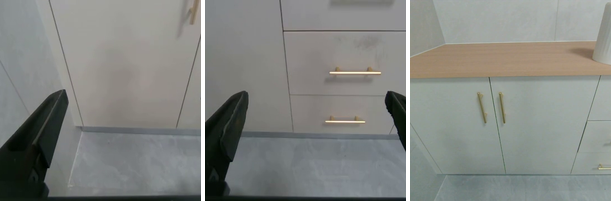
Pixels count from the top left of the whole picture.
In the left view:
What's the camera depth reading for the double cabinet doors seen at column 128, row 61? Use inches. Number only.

21

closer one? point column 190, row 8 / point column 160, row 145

point column 190, row 8

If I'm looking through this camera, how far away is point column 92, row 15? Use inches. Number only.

18

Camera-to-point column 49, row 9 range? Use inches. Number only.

18

